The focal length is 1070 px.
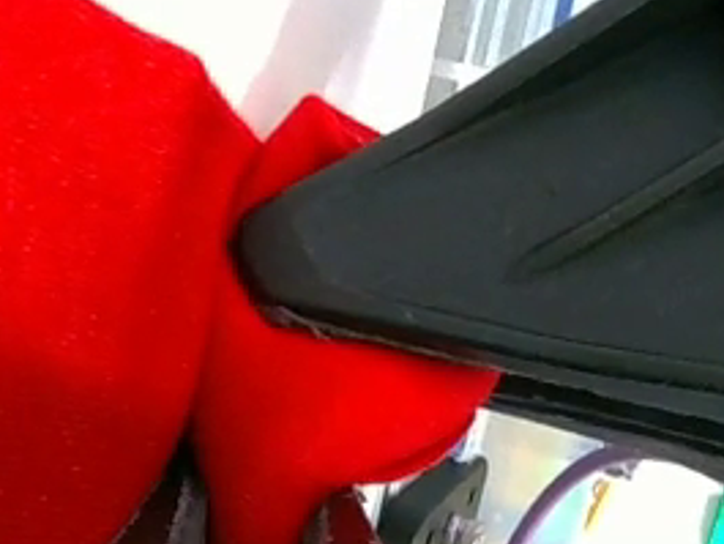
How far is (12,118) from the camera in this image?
98 mm

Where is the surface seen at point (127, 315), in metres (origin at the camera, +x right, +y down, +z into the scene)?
(-0.026, 0.005, 0.119)

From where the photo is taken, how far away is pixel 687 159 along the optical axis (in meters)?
0.134

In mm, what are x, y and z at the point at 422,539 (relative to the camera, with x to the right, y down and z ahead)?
(15, 68, 268)

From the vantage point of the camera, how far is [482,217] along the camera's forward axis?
134 millimetres

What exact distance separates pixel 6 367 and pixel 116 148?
0.026 m

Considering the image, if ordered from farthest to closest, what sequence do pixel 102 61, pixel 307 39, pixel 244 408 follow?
1. pixel 307 39
2. pixel 244 408
3. pixel 102 61

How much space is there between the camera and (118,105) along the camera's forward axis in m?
0.111

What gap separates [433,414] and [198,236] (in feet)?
0.122

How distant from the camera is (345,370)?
133 millimetres

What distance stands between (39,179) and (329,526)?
4.6cm

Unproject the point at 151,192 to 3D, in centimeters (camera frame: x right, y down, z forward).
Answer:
(-2.3, -0.9, 11.8)

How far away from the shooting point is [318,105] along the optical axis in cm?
14.9

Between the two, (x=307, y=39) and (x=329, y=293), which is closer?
(x=329, y=293)

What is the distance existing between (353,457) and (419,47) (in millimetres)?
103

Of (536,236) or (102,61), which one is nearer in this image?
(102,61)

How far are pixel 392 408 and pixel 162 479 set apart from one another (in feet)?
0.097

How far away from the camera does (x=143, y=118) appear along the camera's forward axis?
0.115 m

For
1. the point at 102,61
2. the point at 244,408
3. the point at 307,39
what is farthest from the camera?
the point at 307,39

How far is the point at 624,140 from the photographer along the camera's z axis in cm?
13.7

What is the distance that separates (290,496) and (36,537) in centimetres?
3.0

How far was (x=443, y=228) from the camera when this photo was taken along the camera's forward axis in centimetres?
13.4
